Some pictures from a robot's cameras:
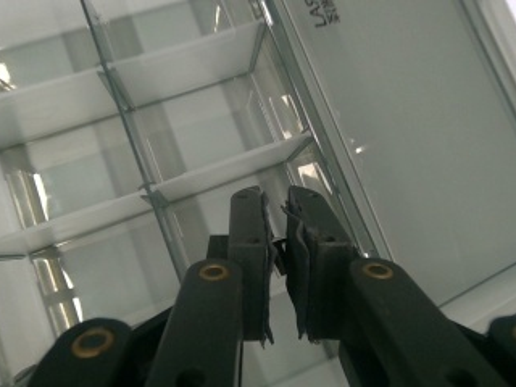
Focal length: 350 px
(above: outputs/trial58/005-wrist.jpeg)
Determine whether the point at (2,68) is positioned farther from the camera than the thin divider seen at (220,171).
Yes.
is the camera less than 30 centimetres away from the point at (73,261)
Yes.
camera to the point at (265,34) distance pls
14.3 centimetres.
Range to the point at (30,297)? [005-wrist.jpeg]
14.6 centimetres.
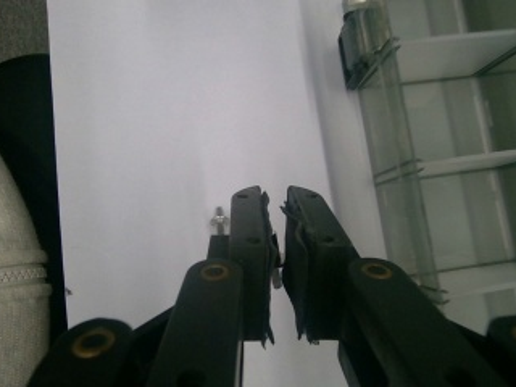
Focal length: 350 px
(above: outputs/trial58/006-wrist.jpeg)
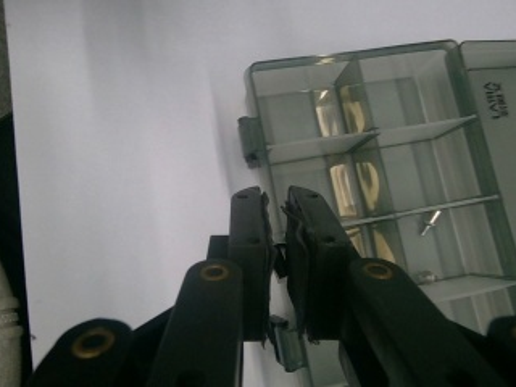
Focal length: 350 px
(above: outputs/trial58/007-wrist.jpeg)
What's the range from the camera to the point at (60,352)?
4.9 centimetres.
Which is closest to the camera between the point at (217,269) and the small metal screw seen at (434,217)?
The point at (217,269).
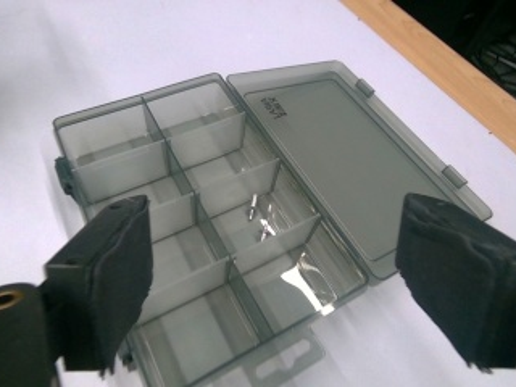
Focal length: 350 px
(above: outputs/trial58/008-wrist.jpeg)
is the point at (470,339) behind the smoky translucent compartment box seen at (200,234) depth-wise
No.
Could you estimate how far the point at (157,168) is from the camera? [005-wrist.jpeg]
16.2 centimetres.
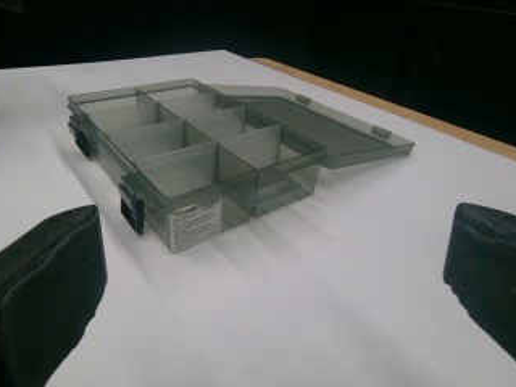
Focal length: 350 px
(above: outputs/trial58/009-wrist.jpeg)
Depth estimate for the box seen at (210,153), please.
25.1 centimetres.
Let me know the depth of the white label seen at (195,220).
20.6 centimetres.
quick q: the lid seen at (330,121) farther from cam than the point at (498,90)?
No.
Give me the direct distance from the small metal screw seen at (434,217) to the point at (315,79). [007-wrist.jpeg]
12.1 centimetres.
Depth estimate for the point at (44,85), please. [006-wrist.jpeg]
26.3 centimetres.
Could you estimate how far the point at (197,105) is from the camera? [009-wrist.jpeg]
33.8 centimetres.
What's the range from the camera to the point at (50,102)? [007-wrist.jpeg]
21.7 centimetres.
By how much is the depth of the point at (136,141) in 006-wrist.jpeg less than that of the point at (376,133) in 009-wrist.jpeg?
21.3 centimetres.
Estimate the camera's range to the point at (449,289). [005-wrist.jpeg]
17.1 centimetres.
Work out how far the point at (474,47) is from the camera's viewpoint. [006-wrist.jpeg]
15.0 centimetres.
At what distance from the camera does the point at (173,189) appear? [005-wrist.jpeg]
13.1 centimetres.
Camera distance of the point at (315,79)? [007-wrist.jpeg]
22.8 centimetres.
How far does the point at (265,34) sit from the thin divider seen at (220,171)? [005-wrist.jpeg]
6.0 centimetres.
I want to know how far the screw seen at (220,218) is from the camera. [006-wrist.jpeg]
16.1 centimetres.
